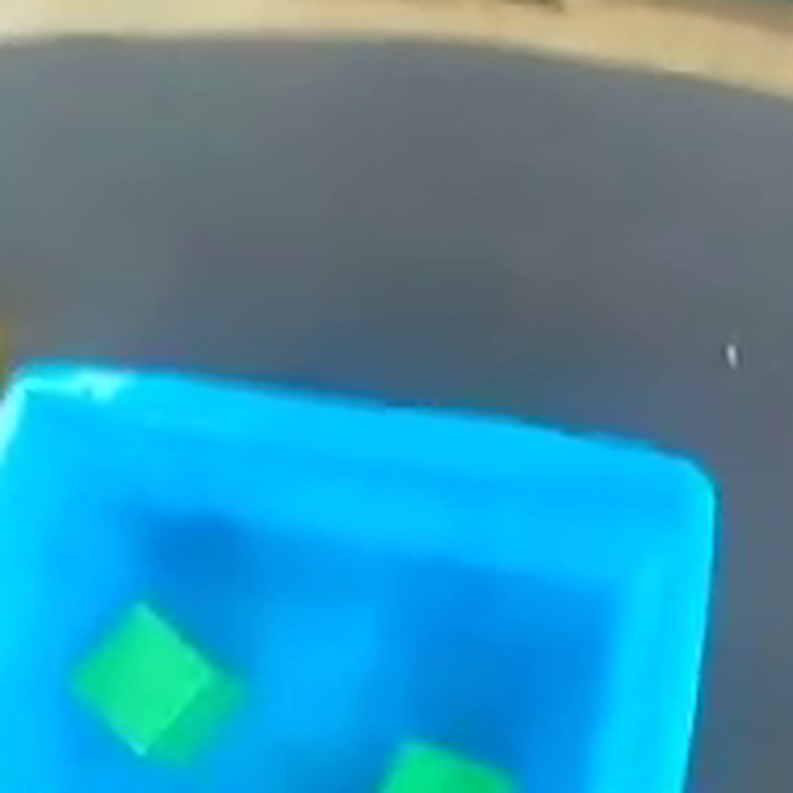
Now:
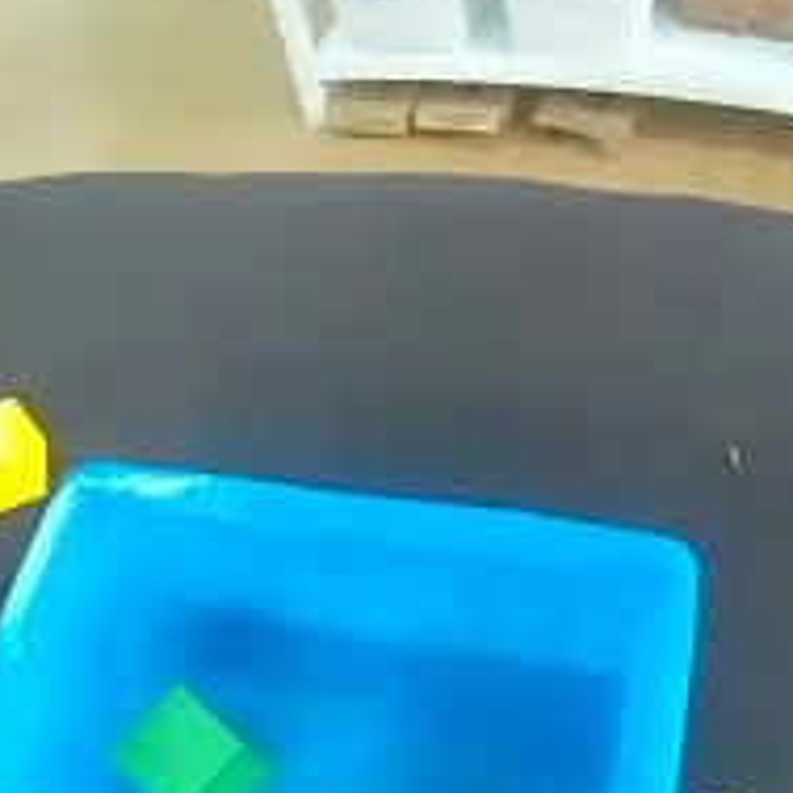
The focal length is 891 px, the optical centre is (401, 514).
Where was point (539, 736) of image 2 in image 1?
[527, 657]
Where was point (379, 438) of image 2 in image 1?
[352, 327]
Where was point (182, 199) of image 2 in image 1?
[134, 65]
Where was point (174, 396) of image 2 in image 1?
[127, 281]
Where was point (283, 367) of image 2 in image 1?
[246, 248]
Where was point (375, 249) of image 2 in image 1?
[345, 120]
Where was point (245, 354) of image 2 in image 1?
[204, 234]
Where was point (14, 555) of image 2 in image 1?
out of view
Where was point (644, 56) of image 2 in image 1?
out of view
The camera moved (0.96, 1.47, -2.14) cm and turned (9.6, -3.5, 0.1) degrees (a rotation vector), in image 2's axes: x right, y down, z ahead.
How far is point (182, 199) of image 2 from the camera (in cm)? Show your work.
Same point in image 1: (134, 65)
Lens distortion: too large to triangulate
Depth ≈ 41.0 cm
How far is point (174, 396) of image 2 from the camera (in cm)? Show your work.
Same point in image 1: (127, 281)
Lens distortion: too large to triangulate
Depth ≈ 34.4 cm
